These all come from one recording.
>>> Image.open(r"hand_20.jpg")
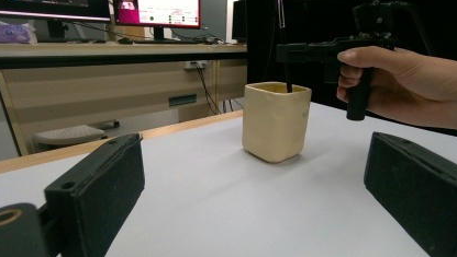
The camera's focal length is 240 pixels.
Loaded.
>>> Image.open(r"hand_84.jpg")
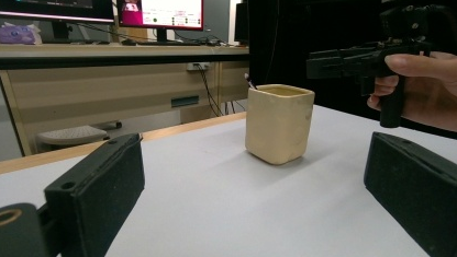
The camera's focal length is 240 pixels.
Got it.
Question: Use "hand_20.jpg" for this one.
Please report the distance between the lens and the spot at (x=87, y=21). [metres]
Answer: 1.48

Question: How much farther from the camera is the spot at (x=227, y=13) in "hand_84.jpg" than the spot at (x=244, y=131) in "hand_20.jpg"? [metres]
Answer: 2.81

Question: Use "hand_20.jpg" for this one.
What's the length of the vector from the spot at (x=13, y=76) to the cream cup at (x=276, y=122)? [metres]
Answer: 1.28

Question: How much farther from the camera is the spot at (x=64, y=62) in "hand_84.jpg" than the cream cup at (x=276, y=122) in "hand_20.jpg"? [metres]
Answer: 0.58

